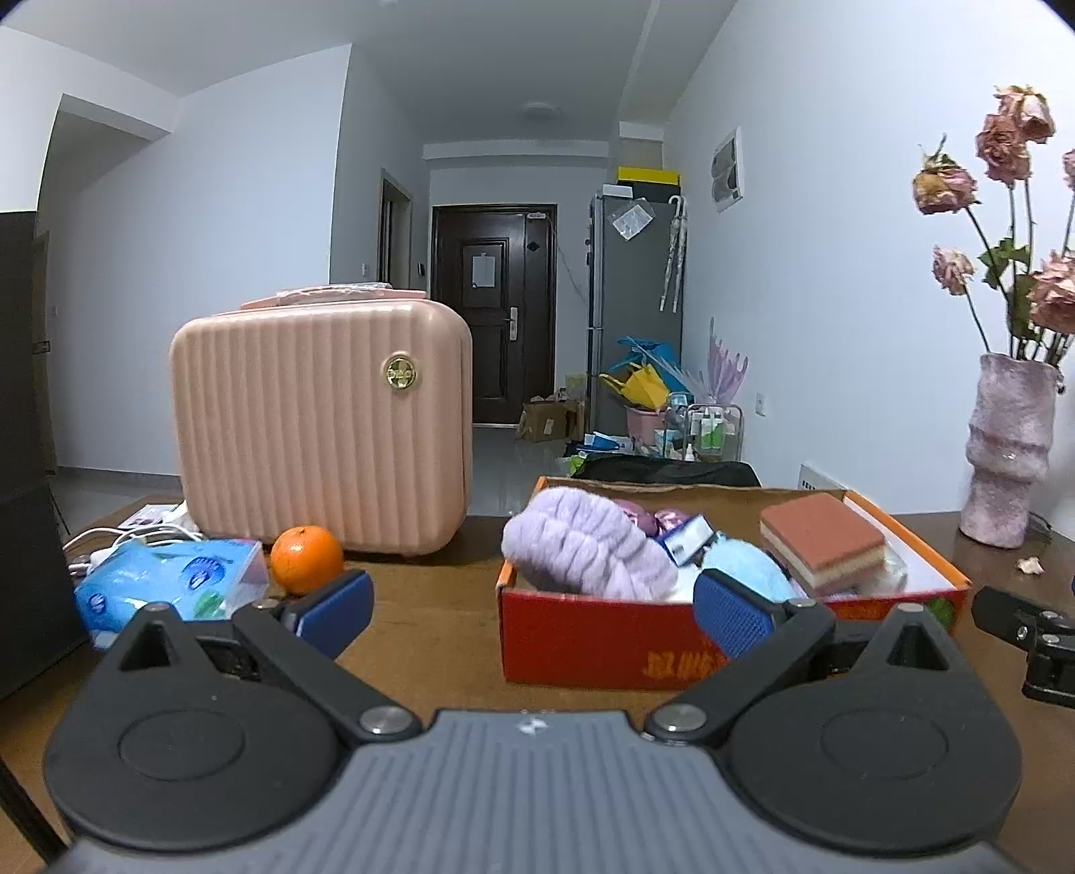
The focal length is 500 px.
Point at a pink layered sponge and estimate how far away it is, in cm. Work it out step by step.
Location: (572, 541)
Endpoints: (504, 530), (667, 555)
Apparent size = sqrt((667 - 504)^2 + (555 - 530)^2) = 165 px
True size ≈ 10.0 cm
Depth = focal length * true size / apparent size = 500 * 10.0 / 165 = 30.3 cm
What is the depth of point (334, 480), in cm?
43.1
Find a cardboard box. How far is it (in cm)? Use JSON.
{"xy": [554, 639], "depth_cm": 28.2}
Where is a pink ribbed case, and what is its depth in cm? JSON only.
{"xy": [293, 426], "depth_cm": 41.9}
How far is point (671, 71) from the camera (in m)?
2.314
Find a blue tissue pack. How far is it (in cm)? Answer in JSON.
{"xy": [207, 581], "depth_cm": 28.4}
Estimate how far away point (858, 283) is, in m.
1.102
